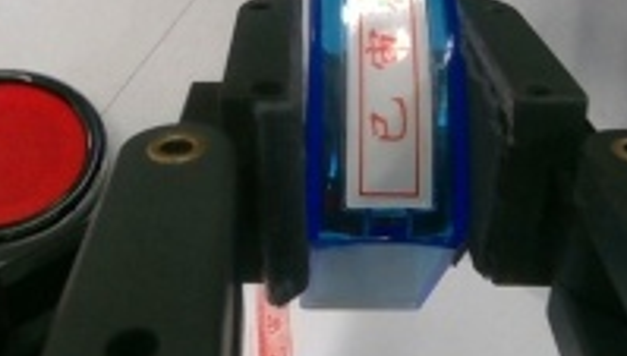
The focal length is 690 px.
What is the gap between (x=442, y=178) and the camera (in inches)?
3.81

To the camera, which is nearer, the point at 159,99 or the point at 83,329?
the point at 83,329

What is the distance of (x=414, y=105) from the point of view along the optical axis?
9.6cm

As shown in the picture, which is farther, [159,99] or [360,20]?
[159,99]

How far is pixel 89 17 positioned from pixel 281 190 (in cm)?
21.8

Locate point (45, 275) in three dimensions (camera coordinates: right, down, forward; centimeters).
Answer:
(-2.9, 1.0, 7.6)

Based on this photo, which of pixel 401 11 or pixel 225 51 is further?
pixel 225 51

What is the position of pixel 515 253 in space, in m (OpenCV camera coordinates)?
(0.028, 0.010, 0.094)

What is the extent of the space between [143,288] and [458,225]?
51 millimetres

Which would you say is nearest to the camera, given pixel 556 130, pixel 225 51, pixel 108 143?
pixel 556 130

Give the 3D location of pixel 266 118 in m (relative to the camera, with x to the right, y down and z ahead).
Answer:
(-0.006, -0.007, 0.084)

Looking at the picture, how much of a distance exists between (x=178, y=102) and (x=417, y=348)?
0.12m

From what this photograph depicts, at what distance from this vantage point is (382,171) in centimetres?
9.6

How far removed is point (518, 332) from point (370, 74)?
0.564 feet

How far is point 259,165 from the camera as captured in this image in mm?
87

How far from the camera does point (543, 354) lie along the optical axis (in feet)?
0.78

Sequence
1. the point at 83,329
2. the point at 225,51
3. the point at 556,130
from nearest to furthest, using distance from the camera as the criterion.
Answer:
the point at 83,329 < the point at 556,130 < the point at 225,51

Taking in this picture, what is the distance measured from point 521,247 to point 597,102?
24.2 centimetres

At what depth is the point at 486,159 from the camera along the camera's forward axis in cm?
9.1

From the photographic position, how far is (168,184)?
7.4 centimetres

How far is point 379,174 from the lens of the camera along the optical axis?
0.10 m

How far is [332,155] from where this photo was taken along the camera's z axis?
0.10 metres
